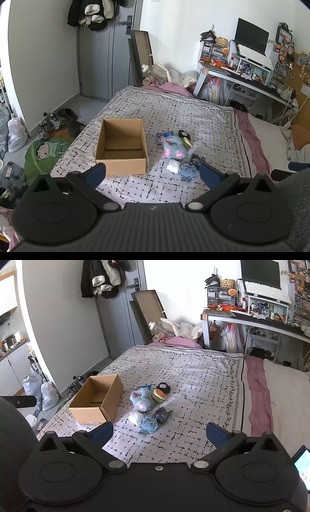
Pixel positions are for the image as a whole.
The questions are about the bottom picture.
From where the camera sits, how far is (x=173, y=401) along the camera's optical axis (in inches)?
21.38

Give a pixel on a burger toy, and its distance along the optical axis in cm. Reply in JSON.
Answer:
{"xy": [158, 395], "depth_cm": 52.0}

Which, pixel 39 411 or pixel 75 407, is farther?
pixel 39 411

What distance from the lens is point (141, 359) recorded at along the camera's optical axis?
86.3cm

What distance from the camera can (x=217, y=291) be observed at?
865 mm

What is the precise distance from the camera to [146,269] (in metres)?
1.080

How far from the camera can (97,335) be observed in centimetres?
174.8

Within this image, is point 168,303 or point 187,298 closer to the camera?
point 187,298

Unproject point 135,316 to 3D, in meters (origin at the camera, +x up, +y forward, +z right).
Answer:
(0.571, 1.054, -0.189)

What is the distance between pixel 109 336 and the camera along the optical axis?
6.044 feet

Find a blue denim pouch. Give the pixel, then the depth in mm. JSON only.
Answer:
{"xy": [149, 424], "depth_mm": 448}

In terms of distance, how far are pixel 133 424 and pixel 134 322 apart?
1388 mm

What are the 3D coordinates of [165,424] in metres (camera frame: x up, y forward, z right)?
(-0.119, 0.462, 0.022)

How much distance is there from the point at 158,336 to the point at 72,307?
1.126 meters

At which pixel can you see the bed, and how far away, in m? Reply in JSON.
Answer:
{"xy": [193, 376], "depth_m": 0.647}

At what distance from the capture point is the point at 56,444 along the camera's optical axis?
61mm

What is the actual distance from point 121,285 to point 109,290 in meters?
0.156

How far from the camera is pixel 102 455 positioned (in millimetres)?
61

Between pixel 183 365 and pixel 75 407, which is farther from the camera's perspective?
pixel 183 365

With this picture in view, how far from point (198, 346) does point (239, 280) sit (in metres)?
0.708
